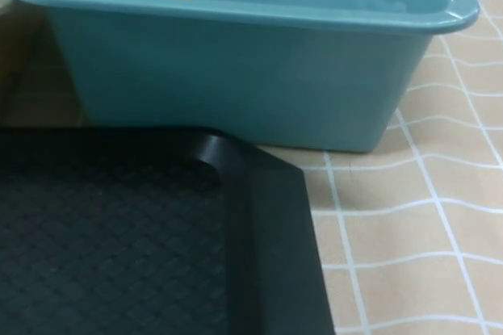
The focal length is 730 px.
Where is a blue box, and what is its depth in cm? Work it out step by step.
Position in the image: (273, 60)
Edge pixels: (56, 33), (435, 33)
Size in pixels = 435 - 56 = 379 px
Real size ≈ 18.7 cm
Depth = focal length * real size / size in pixels = 730 * 18.7 / 379 = 36.0 cm
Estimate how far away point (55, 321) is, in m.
0.31
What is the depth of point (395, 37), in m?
0.35
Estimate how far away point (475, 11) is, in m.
0.36
